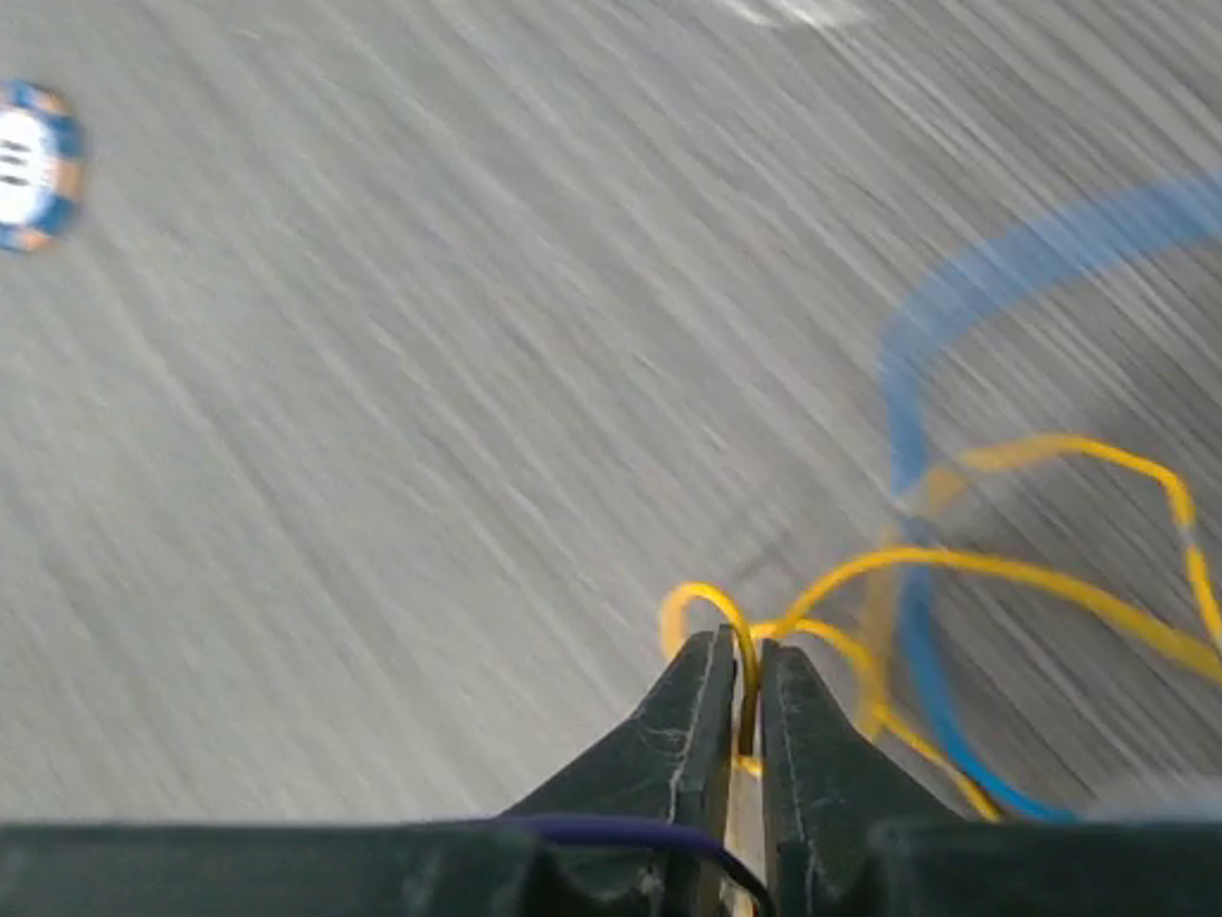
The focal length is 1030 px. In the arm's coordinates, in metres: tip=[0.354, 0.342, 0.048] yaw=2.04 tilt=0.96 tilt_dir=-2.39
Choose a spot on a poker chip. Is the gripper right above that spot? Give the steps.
Poker chip: pixel (17, 144)
Where the gripper would land: (808, 649)
Error right in the image ≈ -0.201 m
Error up in the image ≈ 0.116 m
Image right, in the arm's axes = (cos(yaw), sin(yaw)) = (cos(2.04), sin(2.04)) = (-0.452, 0.892)
Image up, in the arm's axes = (-sin(yaw), cos(yaw)) = (-0.892, -0.452)
Move = error right × image right + error up × image up = -0.201 × (-0.452, 0.892) + 0.116 × (-0.892, -0.452) = (-0.013, -0.232) m
Goal = tip + move = (0.354, 0.342) + (-0.013, -0.232) = (0.341, 0.110) m
Distance to move = √((-0.013)² + (-0.232)²) = 0.232 m
Lined up (within 0.02 m)? 0.232 ≥ 0.02, so no
